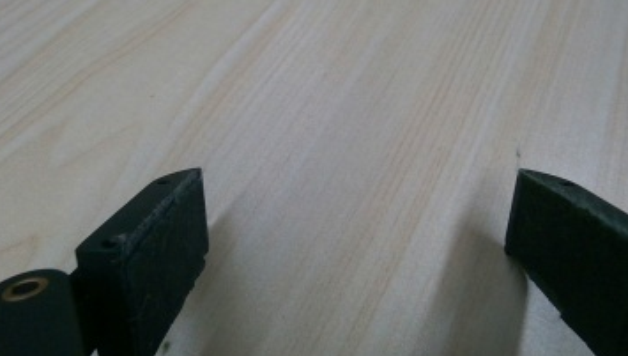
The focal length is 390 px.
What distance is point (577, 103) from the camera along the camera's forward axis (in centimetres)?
12.4

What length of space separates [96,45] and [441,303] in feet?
0.47

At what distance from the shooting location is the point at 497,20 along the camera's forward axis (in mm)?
141

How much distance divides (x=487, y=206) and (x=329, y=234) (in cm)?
4.6

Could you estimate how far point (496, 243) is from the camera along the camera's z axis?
104mm

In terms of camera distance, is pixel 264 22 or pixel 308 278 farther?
pixel 264 22

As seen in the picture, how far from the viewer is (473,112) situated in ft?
0.40

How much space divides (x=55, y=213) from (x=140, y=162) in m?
0.03

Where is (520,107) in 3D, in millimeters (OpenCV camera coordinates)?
(68, -23, 123)

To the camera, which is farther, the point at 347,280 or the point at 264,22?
the point at 264,22

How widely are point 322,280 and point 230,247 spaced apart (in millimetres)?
26

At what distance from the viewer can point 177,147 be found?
119 millimetres

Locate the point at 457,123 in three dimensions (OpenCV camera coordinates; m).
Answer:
(0.046, -0.018, 0.121)

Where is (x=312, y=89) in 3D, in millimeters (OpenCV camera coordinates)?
(0, -30, 128)

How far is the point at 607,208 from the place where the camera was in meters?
0.07

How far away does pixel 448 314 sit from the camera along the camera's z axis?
0.10 meters

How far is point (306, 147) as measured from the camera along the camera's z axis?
0.12 meters

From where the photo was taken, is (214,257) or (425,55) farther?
(425,55)

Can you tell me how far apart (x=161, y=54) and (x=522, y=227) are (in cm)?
12.6

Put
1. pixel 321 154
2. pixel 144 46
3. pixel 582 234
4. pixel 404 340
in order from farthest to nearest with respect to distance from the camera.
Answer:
1. pixel 144 46
2. pixel 321 154
3. pixel 404 340
4. pixel 582 234

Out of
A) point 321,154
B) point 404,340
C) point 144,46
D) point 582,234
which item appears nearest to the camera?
point 582,234

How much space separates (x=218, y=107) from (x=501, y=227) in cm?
9.3

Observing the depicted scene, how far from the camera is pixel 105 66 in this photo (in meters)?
0.13
